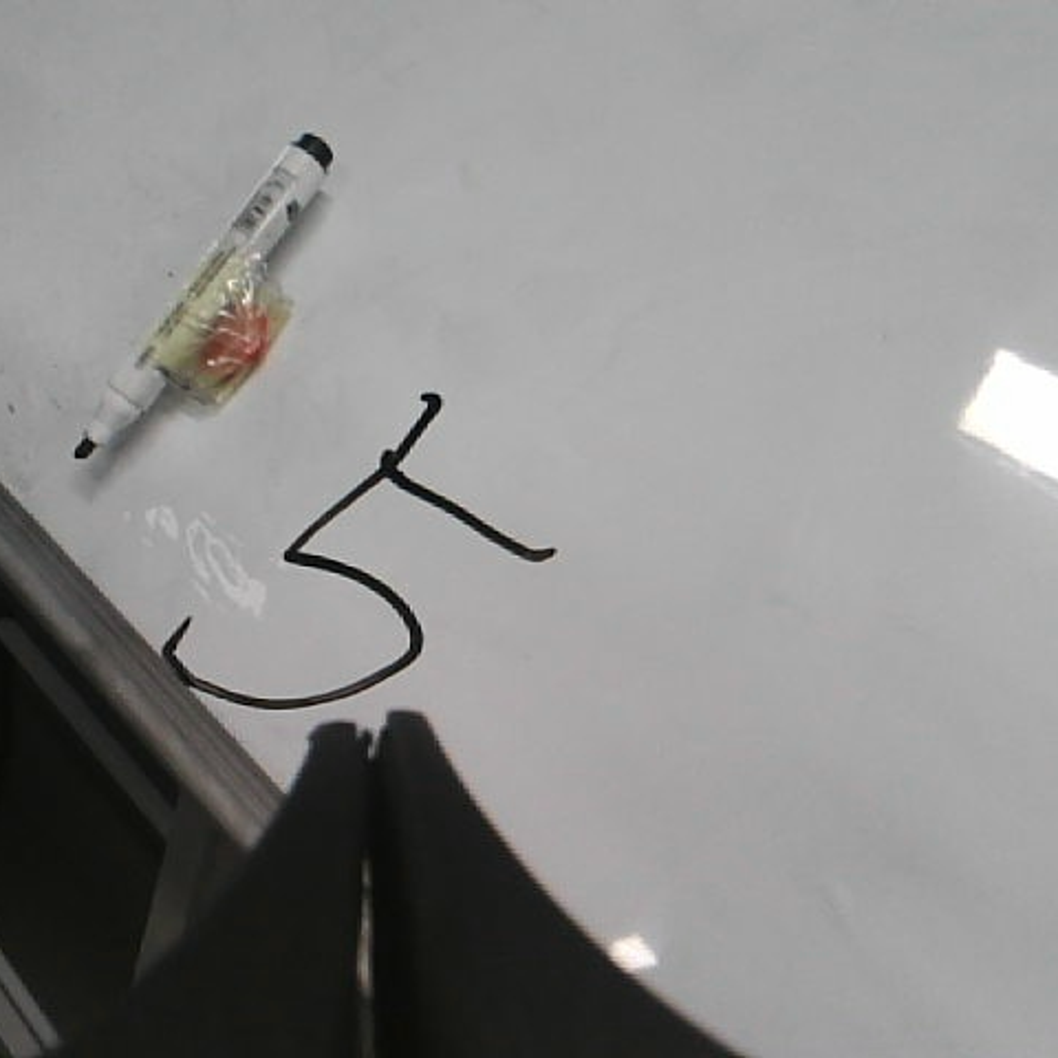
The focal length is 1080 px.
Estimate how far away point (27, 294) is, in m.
0.405
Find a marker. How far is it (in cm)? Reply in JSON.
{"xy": [221, 329], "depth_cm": 34.8}
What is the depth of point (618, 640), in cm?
29.0
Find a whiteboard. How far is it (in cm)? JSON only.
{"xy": [706, 263], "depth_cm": 31.6}
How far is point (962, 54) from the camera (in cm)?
31.0
